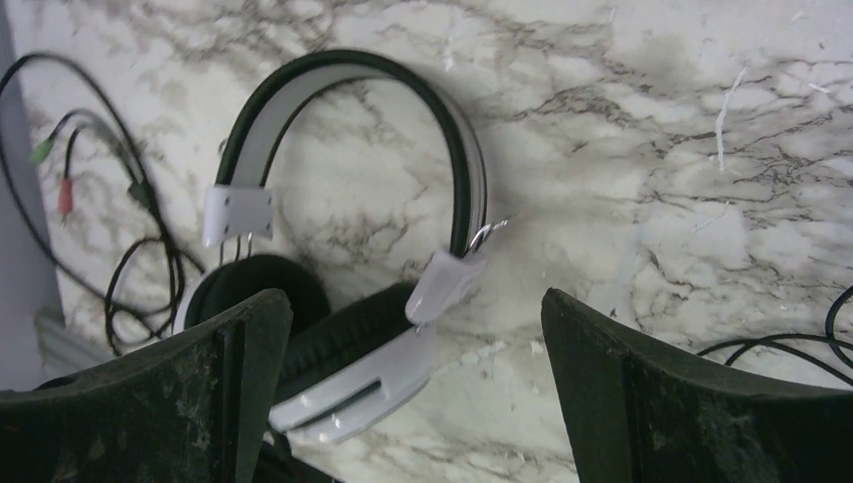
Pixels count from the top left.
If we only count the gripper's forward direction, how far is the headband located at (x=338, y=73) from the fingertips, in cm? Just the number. 13.4
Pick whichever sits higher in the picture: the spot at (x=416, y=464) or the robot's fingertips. the robot's fingertips
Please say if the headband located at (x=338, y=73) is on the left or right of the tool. left
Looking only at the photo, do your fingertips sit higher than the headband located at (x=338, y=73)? no
